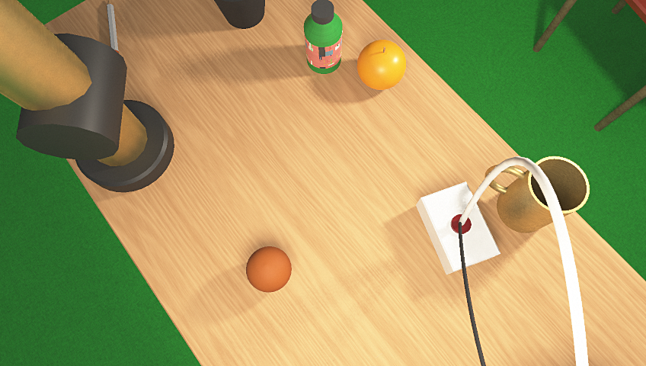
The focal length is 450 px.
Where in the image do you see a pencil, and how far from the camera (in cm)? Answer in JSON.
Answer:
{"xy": [112, 26], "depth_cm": 71.0}

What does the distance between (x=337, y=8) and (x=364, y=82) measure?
15.5 cm

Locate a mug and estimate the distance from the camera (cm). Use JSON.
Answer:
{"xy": [523, 201], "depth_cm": 53.8}

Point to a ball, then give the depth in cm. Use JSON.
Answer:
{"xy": [268, 269], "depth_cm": 54.2}

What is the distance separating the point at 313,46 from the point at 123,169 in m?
0.307

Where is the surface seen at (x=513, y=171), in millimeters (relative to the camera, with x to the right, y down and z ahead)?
(226, -13, 539)

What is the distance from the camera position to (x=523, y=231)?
59.9 centimetres

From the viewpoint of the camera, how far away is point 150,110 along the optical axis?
2.084ft

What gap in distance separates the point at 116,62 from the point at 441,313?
493 mm

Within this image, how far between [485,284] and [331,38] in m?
0.381

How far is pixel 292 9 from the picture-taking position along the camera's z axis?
726 millimetres

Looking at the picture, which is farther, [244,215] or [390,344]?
[244,215]

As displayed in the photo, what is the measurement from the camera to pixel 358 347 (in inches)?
22.26

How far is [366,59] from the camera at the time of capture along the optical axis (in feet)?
2.063

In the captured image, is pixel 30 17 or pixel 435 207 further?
pixel 435 207

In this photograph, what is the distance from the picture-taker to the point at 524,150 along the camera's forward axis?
5.380 feet

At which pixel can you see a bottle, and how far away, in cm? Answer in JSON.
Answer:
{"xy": [323, 37], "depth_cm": 60.9}

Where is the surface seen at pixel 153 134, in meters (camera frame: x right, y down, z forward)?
(-0.232, -0.066, 0.623)

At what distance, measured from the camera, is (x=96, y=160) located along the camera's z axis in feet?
2.010

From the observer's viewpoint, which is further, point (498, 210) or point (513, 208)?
point (498, 210)

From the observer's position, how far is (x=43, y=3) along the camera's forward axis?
6.179 ft
